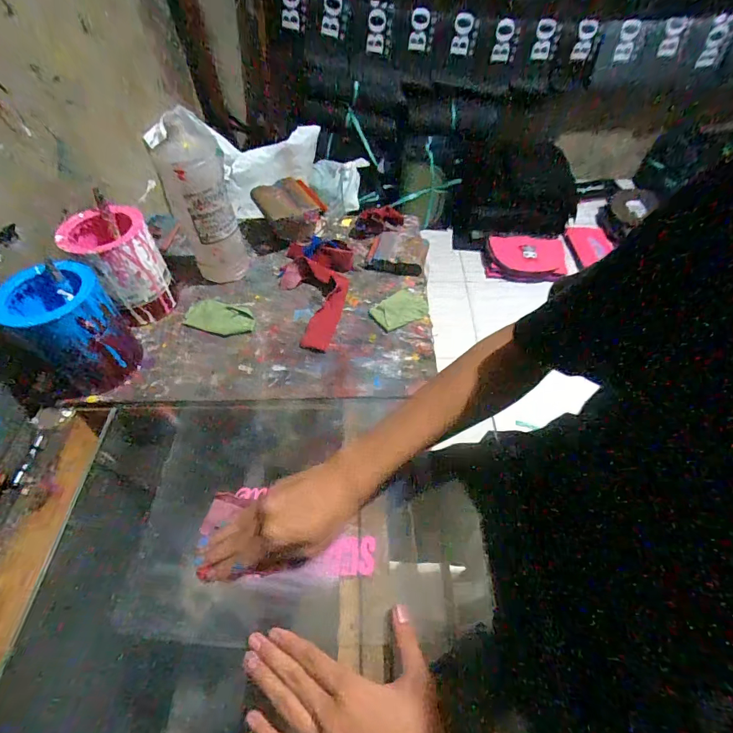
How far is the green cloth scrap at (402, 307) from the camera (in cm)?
63.4
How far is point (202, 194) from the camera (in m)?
0.571
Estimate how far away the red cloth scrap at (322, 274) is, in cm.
64.5
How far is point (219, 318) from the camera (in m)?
0.623
